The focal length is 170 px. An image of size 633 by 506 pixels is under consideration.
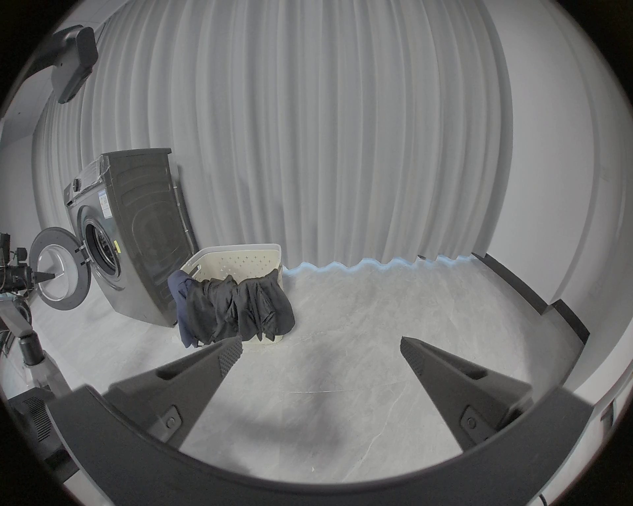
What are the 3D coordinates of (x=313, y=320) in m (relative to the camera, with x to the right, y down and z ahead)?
(-0.017, 0.326, 0.788)

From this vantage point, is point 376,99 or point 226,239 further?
point 226,239

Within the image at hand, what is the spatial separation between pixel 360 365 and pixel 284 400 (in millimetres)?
310

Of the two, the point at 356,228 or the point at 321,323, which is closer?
the point at 321,323

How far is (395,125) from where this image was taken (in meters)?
0.72

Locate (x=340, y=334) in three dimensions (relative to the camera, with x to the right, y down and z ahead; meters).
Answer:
(0.103, 0.366, 0.712)

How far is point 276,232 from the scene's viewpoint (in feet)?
3.39

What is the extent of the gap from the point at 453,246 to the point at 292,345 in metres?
1.33

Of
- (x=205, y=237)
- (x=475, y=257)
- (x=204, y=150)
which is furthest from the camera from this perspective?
(x=475, y=257)

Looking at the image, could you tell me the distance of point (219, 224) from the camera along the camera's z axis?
1.04m

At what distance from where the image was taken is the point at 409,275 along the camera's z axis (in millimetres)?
1081

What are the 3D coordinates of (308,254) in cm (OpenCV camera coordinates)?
(-5.6, 1.6, 113.7)

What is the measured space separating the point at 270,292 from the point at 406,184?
0.92m

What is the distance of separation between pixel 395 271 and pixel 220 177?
127.1 cm

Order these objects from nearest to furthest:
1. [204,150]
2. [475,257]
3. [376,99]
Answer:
[376,99]
[204,150]
[475,257]

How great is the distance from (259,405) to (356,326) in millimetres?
520

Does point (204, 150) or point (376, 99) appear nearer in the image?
point (376, 99)

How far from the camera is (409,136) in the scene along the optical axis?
741 millimetres

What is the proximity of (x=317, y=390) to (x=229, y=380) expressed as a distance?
0.33 meters

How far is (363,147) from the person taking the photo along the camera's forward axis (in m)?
0.78

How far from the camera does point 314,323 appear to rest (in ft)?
2.54

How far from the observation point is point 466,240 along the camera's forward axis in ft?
3.56

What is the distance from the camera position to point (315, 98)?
0.67m
